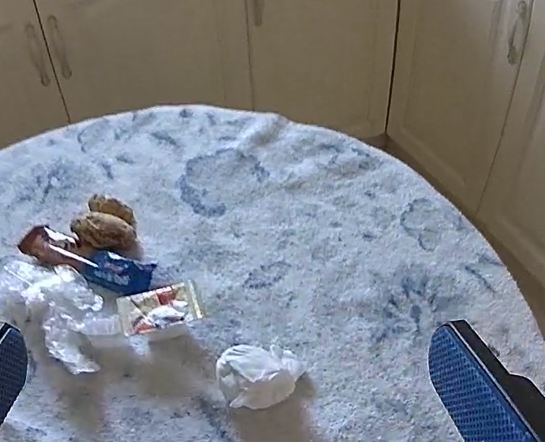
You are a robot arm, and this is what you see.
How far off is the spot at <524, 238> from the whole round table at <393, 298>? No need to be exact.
0.91 m.
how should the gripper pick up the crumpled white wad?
close gently around its middle from above, since it looks soft and squashes easily.
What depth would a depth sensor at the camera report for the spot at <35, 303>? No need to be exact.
0.28 m.
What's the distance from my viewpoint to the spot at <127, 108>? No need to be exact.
1.00 m.
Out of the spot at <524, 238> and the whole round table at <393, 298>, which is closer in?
The whole round table at <393, 298>.
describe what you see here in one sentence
a round table with a patterned cloth has some wrappers, clear plastic, a crumpled white wad and a couple of lumpy brown things on it, with cream cupboards behind.
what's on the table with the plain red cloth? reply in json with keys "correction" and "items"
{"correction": "the cloth isn't plain red, it's whitish with a blue-grey pattern", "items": ["lumpy brown things", "brown and blue wrapper", "clear crinkled plastic", "small printed packet", "crumpled white wad"]}
